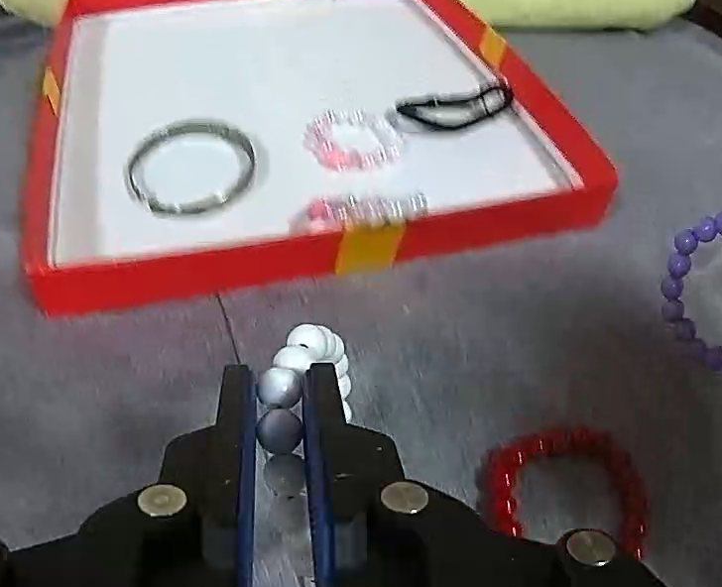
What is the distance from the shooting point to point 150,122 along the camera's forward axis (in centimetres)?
30.2

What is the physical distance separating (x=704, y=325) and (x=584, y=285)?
0.215 feet

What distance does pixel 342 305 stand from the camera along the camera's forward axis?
0.24 m

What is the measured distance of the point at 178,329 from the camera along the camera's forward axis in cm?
22.2

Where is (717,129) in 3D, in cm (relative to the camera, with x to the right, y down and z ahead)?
(28.9, -11.9, 41.4)

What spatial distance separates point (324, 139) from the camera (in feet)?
0.99

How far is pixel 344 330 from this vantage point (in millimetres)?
231

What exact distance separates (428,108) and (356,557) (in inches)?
11.40

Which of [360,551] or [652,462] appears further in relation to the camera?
[652,462]

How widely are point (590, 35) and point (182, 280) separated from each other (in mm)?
465

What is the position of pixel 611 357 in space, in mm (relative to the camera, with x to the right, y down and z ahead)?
(104, 28, 238)

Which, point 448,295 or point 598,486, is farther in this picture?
point 448,295

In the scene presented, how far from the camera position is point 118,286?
8.56 inches

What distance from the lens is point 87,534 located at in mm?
72

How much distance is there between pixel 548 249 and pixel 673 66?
0.35m

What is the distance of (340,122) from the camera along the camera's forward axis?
314mm

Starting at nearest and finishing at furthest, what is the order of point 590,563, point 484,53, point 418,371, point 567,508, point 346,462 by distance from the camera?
point 590,563 → point 346,462 → point 567,508 → point 418,371 → point 484,53

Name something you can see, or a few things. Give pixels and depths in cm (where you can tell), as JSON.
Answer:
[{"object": "black hair tie", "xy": [454, 108]}, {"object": "metal bangle", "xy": [191, 171]}, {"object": "red box", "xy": [172, 275], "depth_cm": 22.2}, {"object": "red bead bracelet", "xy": [563, 488]}, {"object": "white bead bracelet", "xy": [307, 351]}, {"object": "pink bead bracelet", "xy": [355, 143]}]
